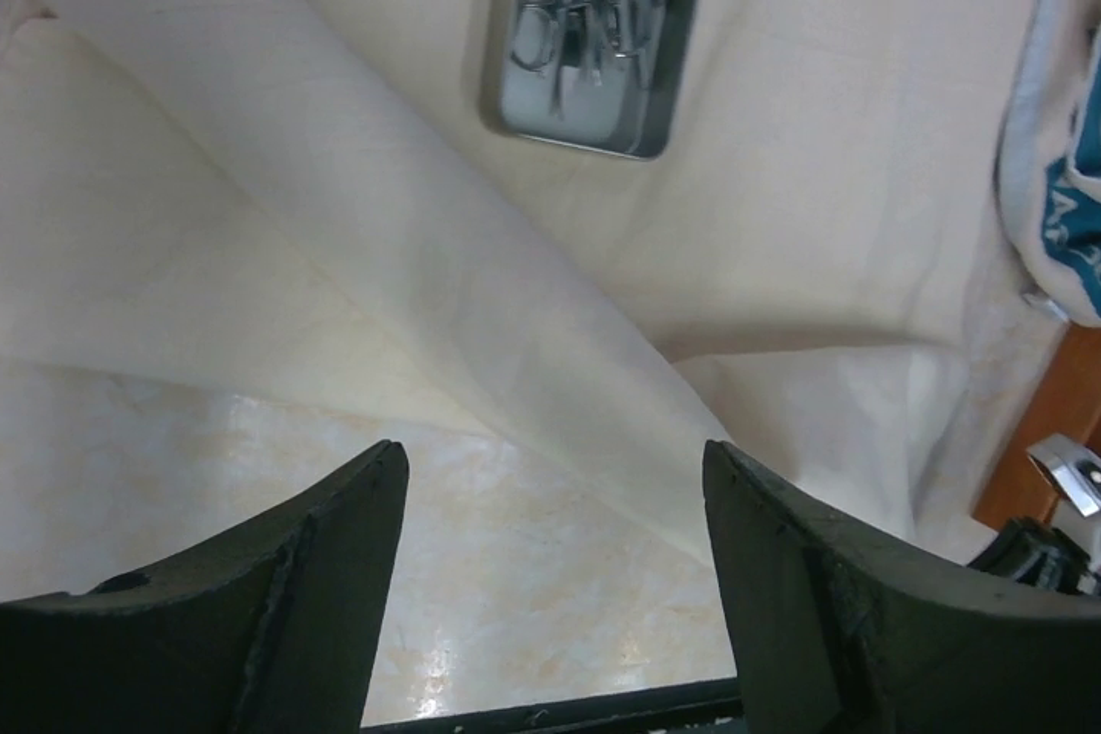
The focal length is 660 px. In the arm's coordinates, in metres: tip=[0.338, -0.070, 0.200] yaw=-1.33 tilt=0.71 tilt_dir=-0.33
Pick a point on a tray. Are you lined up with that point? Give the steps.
Tray: at (587, 78)
Going straight down, the gripper lands at: (410, 328)
Gap right in the image ≈ 0.101 m
Gap up in the image ≈ 0.104 m
Image right, in the arm's axes = (cos(yaw), sin(yaw)) = (cos(-1.33), sin(-1.33)) = (0.238, -0.971)
Image up, in the arm's axes = (-sin(yaw), cos(yaw)) = (0.971, 0.238)
Move = gap right × image right + gap up × image up = 0.101 × (0.238, -0.971) + 0.104 × (0.971, 0.238) = (0.125, -0.073) m
New position = tip + move = (0.338, -0.070) + (0.125, -0.073) = (0.463, -0.143) m
Length of the move = √(0.125² + (-0.073)²) = 0.145 m
Lined up (within 0.02 m)? 0.145 ≥ 0.02, so no
